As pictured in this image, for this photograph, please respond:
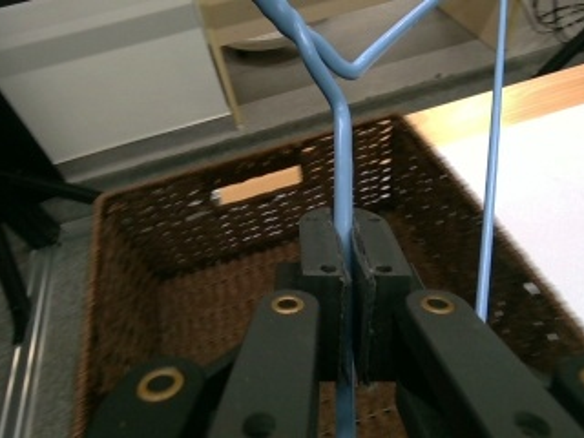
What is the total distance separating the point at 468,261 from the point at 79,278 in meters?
1.188

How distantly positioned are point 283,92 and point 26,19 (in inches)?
34.75

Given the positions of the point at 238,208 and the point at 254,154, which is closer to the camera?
the point at 254,154

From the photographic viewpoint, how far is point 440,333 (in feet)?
0.209

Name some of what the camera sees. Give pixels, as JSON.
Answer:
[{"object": "blue hanger wire", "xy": [344, 156]}]

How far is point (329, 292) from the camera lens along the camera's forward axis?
0.079m

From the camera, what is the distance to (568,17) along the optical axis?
1.633 m

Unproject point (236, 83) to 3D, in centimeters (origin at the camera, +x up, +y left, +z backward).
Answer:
(59.6, 24.3, -174.0)

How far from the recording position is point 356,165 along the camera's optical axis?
363 mm

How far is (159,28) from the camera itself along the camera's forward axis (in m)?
1.216

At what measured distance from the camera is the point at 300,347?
0.061 metres

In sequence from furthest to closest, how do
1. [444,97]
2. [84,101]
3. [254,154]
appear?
1. [444,97]
2. [84,101]
3. [254,154]

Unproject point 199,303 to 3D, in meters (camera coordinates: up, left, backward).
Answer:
(-0.080, 0.087, -0.375)

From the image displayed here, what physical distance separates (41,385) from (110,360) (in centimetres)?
94.2

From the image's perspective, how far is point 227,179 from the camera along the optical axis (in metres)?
0.334

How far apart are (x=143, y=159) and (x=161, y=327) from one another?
4.152ft

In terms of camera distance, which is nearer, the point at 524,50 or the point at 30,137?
the point at 30,137

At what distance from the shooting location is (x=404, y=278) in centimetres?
7.8
